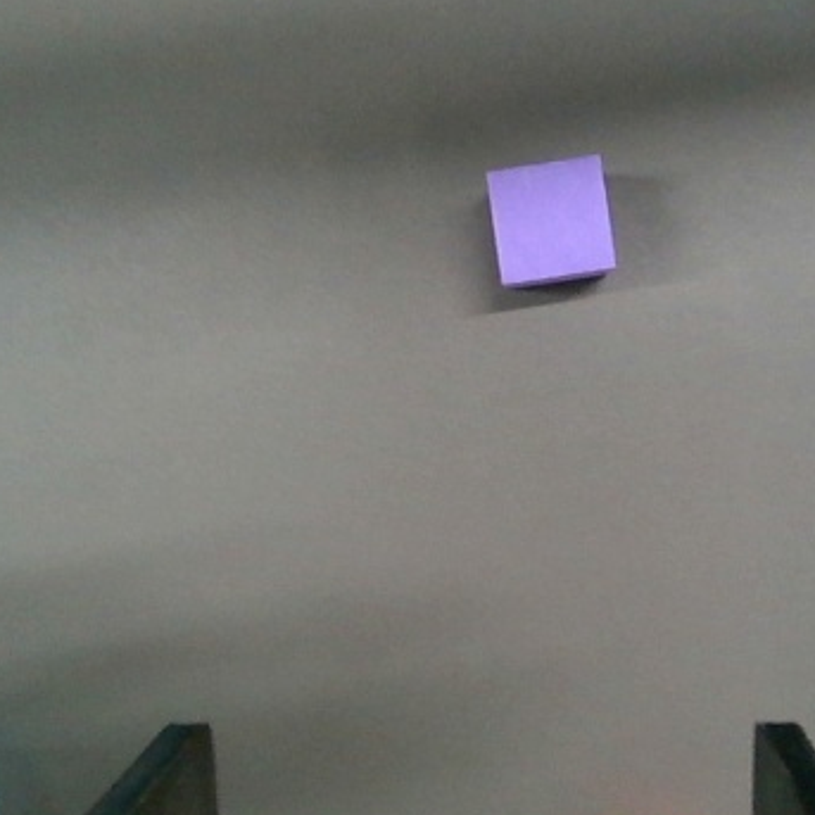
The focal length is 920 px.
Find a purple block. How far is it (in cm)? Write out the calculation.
Location: (550, 207)
Opposite edges: (543, 164), (559, 282)
Size in pixels = sqrt((559 - 543)^2 + (282 - 164)^2) = 119 px
True size ≈ 6.2 cm
Distance from the camera = focal length * true size / size in pixels = 920 * 6.2 / 119 = 47.9 cm
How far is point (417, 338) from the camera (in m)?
0.552
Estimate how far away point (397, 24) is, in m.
0.533
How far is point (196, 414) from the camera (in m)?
0.559
